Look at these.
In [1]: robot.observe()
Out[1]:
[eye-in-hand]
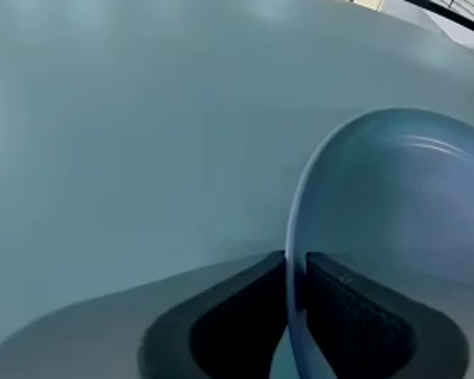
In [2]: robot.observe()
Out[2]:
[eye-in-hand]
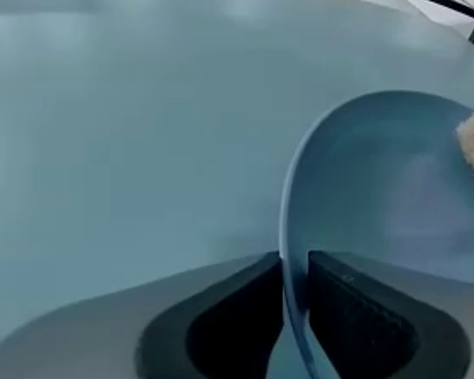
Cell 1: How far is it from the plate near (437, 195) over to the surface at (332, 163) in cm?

8.3 cm

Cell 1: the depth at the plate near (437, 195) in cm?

14.1 cm

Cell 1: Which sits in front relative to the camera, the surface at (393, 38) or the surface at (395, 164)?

the surface at (395, 164)

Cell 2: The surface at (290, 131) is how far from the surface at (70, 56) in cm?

23.1 cm

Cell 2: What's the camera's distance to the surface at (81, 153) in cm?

15.8 cm

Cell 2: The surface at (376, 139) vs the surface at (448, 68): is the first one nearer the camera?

yes

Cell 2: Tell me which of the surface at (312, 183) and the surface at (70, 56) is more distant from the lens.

the surface at (70, 56)

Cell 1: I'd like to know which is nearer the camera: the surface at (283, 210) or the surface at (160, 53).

the surface at (283, 210)

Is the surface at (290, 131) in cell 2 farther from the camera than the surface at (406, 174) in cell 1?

yes

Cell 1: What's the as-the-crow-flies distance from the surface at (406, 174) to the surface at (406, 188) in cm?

1.0 cm

